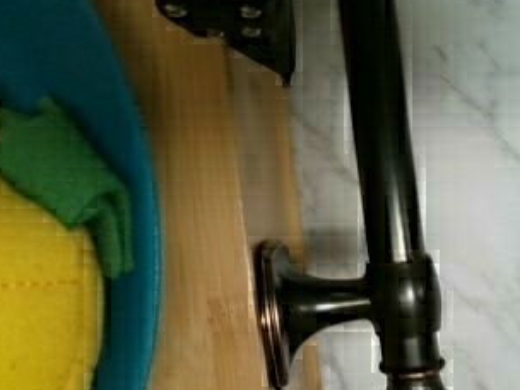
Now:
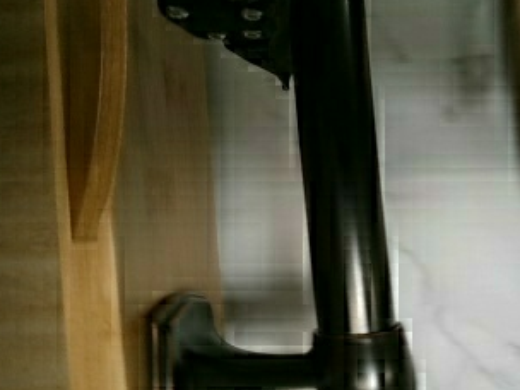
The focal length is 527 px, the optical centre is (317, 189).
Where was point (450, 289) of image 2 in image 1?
out of view
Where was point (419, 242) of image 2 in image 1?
out of view
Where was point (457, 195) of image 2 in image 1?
out of view
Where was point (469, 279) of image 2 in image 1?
out of view
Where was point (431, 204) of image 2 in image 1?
out of view
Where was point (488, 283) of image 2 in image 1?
out of view
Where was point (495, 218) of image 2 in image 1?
out of view
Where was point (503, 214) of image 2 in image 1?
out of view
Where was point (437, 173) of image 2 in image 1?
out of view
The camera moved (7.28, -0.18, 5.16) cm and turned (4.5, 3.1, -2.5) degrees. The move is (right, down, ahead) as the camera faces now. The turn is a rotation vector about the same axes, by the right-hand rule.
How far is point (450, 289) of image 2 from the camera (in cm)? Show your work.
Match in image 1: out of view, so can't triangulate
Depth by eye ≈ 22.5 cm
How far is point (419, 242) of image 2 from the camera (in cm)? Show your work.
Match in image 1: out of view, so can't triangulate
Depth by eye ≈ 22.7 cm
